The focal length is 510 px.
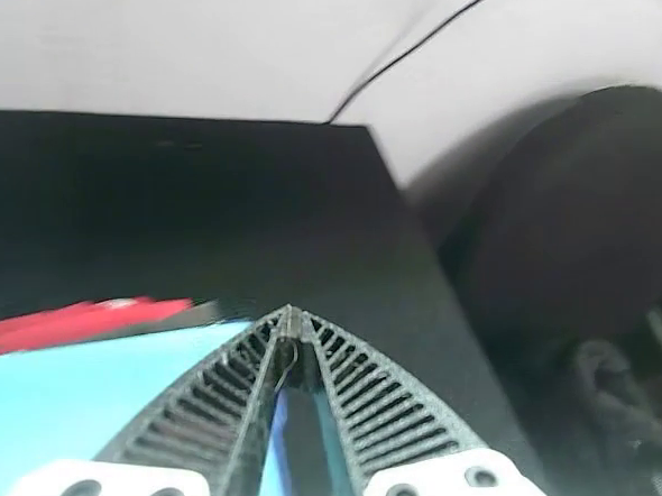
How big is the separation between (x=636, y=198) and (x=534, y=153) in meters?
0.12

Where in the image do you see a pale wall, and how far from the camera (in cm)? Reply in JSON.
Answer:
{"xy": [194, 31], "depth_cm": 37.8}

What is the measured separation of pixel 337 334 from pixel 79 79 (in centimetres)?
35.1

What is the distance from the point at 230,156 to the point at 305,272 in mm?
118

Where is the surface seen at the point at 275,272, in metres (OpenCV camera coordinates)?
(-0.040, 0.018, 0.370)

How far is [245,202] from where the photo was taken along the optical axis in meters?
0.39

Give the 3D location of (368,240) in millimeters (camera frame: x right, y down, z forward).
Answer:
(32, -6, 429)

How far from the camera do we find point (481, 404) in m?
0.39

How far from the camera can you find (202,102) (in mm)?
434

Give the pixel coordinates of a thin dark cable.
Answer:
(415, 48)

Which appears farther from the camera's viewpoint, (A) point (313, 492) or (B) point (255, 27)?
(B) point (255, 27)

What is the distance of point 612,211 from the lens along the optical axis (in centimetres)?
54.7

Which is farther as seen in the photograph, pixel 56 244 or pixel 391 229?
pixel 391 229

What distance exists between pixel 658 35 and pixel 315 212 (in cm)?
44.4

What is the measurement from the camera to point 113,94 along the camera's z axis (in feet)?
1.30

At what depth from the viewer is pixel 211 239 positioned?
1.186 feet

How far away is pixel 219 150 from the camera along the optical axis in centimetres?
41.4

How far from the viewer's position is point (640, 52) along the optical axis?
0.57 meters

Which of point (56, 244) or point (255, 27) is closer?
point (56, 244)
